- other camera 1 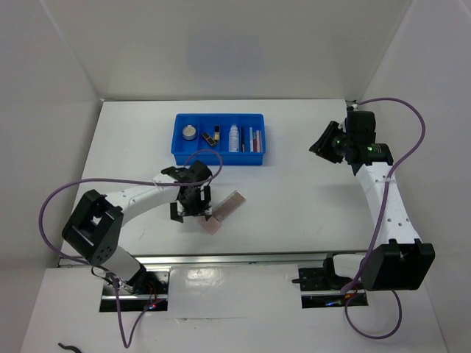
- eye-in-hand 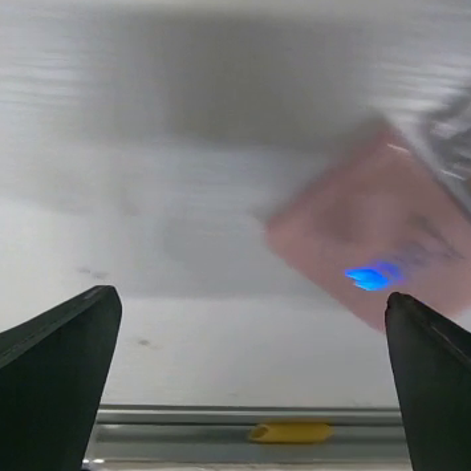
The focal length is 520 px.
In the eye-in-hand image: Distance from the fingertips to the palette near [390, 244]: 49 millimetres.
